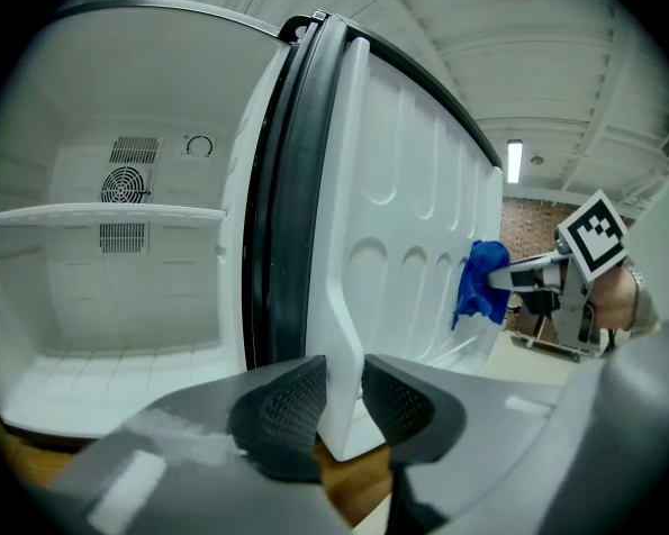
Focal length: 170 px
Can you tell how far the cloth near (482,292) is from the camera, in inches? Maybe 8 inches.
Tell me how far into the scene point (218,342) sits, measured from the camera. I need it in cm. It's roughly 25 centimeters from the lens.
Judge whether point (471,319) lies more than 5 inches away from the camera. Yes
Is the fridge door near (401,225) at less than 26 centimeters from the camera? Yes
